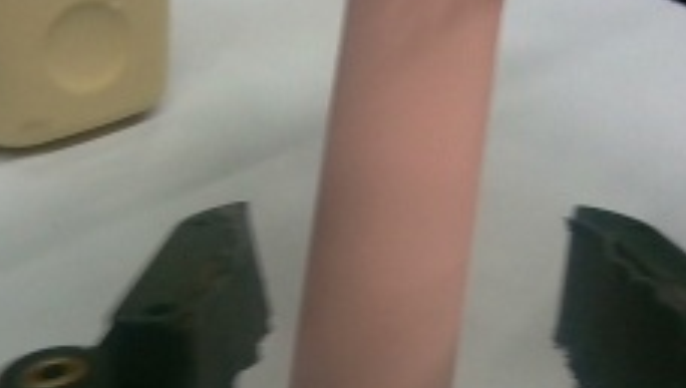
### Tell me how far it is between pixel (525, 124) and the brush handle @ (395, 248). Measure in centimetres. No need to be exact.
22

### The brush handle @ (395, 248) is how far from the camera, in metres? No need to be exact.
0.13

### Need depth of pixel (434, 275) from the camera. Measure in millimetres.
128

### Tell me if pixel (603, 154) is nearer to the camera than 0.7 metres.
yes

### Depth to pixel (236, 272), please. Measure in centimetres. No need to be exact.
8

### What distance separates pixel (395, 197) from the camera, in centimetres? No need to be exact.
13

